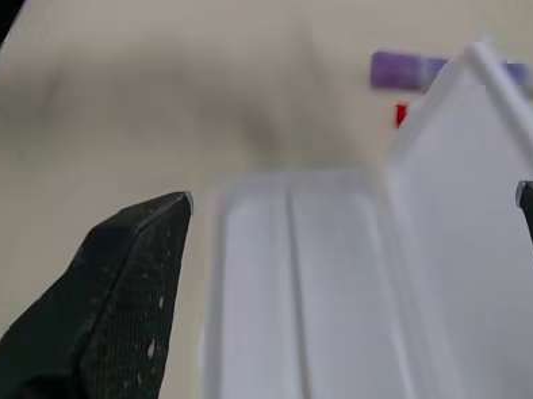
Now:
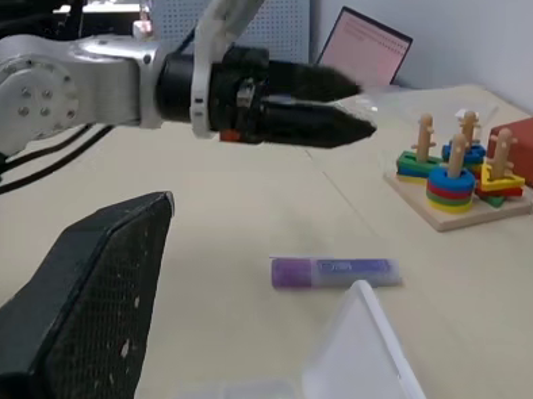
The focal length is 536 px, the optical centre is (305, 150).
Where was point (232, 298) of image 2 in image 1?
[318, 94]
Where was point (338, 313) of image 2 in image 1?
[456, 108]
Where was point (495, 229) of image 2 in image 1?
out of view
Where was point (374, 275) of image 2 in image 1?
hidden
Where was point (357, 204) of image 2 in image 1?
[484, 5]
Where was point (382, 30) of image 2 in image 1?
out of view
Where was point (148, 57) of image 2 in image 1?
out of view
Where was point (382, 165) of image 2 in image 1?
out of view
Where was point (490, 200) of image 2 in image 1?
out of view
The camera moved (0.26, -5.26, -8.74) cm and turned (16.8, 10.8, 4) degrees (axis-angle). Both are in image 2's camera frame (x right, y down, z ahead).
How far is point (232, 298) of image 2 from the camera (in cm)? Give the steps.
Match in image 1: (318, 94)
Lens distortion: small
With the camera's turn undone = (318, 94) rotated by (-16.8, -10.8, -4) degrees = (217, 256)
Shift in y = 256 - 298 = -42 px
Pixels from centre = 256 - 150 = 106 px
Depth = (focal length * move down - pixels from centre * move ahead) / shift = (536 * (-5.26) - 106 * (-8.74)) / (-42) = (-2819.36 - (-926.44)) / (-42) = -1892.92 / (-42) = 45.1 cm
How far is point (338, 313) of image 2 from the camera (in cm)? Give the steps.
Match in image 1: (456, 108)
Lens distortion: small
With the camera's turn undone = (456, 108) rotated by (-16.8, -10.8, -4) degrees = (355, 259)
Shift in y = 259 - 313 = -54 px
Pixels from centre = 259 - 150 = 109 px
Depth = (focal length * move down - pixels from centre * move ahead) / shift = (536 * (-5.26) - 109 * (-8.74)) / (-54) = (-2819.36 - (-952.66)) / (-54) = -1866.7 / (-54) = 34.6 cm
